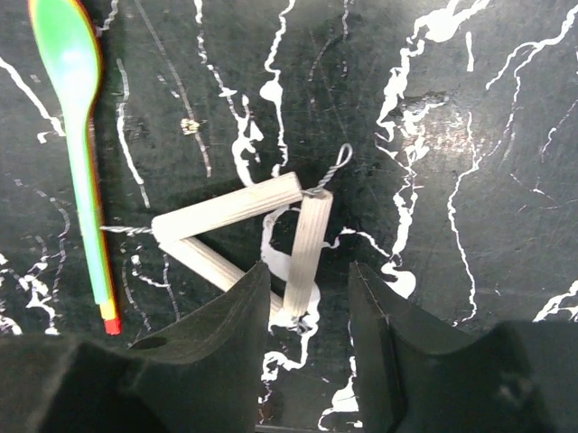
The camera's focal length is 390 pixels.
Depth-wise, the spot at pixel [122, 310] exceeds the spot at pixel [554, 197] by 5.1 cm.
The estimated depth of the spot at pixel [558, 188] from the camera is 13.3 cm.
Relative to the camera, the spot at pixel [170, 16] sits at a depth of 12.5 cm.
